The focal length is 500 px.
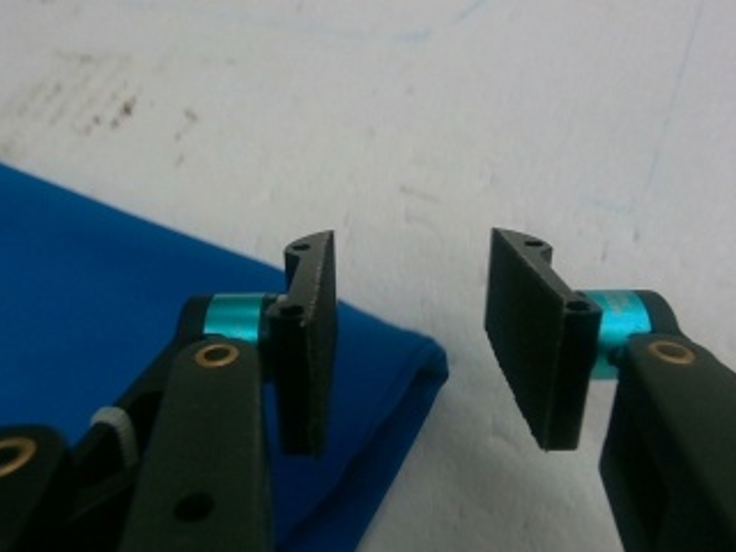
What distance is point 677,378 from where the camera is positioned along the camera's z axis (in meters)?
0.065

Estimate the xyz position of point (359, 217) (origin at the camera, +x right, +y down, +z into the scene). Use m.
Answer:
(-0.003, -0.018, 0.151)

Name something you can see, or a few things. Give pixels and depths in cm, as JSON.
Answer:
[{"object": "cloth", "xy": [14, 265], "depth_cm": 16.6}]

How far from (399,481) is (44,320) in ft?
0.387

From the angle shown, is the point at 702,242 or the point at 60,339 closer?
the point at 702,242

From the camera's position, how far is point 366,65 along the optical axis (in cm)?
18.4

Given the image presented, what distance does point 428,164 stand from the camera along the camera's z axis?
15.6 centimetres

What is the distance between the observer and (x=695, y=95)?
0.149m

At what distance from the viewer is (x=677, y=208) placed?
0.132 meters

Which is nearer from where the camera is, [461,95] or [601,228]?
[601,228]

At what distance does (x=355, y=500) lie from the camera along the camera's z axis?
11.2 cm

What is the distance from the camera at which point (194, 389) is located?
6.4 centimetres

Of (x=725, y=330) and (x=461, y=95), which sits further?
(x=461, y=95)

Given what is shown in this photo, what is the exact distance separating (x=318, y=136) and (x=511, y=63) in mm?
70

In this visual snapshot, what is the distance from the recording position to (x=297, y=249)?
0.105 metres

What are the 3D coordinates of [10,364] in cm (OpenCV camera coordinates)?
(-10.7, 2.7, 14.7)

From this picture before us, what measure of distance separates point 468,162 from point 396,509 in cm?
9.9
